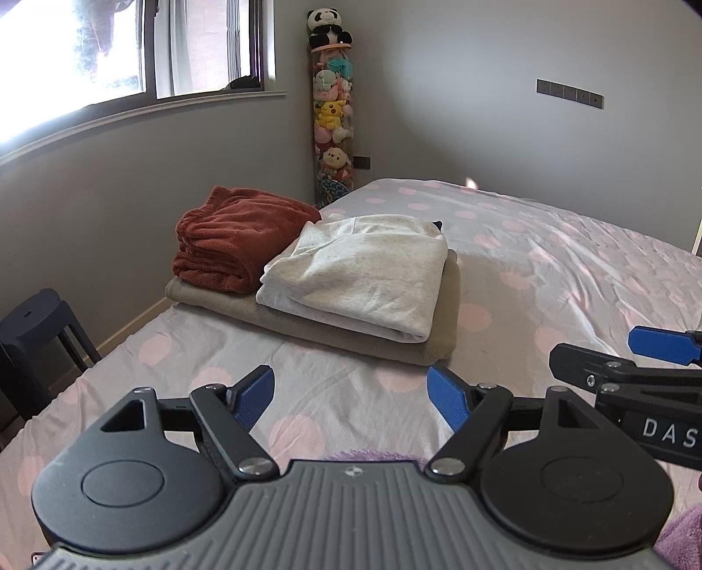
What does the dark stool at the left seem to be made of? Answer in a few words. It looks like plastic.
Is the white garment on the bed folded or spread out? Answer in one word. Folded
Find the distance between the white sweatshirt at (364, 272) and the camera. (in inches) 16.7 in
Tell which is farther away: the spot at pixel (211, 65) or the bed at (549, 272). The spot at pixel (211, 65)
Order the spot at pixel (527, 234) and the rust-red fleecy garment at (237, 241) by distance to the camera: which is closest? The rust-red fleecy garment at (237, 241)
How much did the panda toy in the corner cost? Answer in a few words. Can't tell from the photo.
What distance separates the rust-red fleecy garment at (237, 241) from the spot at pixel (211, 65), in inches? 102.0 in
